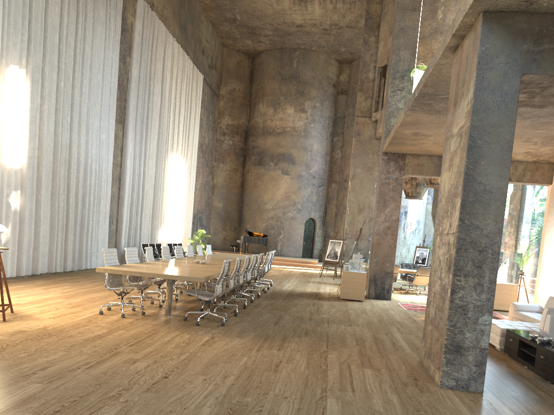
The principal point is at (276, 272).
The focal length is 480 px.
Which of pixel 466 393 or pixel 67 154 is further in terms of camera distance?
pixel 67 154

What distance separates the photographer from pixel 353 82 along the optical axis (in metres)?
26.6

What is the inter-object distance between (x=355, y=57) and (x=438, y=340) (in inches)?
963

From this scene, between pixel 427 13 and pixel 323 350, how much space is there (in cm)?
1330

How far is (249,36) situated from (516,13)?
22.3 m

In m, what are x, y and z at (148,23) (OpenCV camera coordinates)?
(-4.28, -8.28, 15.84)

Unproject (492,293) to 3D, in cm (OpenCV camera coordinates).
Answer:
(221, 22, 490)

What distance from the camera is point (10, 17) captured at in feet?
30.8

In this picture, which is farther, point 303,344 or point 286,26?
point 286,26

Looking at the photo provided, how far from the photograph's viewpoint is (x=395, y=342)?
7194 mm

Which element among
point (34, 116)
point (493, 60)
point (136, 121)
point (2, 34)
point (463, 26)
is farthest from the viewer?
point (136, 121)

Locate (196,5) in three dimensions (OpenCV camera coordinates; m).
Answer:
(-3.57, -11.78, 20.98)

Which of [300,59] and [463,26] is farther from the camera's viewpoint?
[300,59]

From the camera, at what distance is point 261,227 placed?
87.1ft

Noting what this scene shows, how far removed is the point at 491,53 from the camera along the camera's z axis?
475 cm

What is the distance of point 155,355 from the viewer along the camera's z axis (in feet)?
17.4

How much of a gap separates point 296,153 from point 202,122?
5.39 meters

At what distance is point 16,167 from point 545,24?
382 inches

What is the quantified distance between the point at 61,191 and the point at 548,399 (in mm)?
11153

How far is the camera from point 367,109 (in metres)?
19.2

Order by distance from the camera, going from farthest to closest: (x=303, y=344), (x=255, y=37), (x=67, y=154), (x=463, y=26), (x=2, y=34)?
(x=255, y=37) > (x=67, y=154) > (x=2, y=34) > (x=303, y=344) > (x=463, y=26)

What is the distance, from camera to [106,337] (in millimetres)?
5927

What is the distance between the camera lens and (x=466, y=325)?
16.2ft
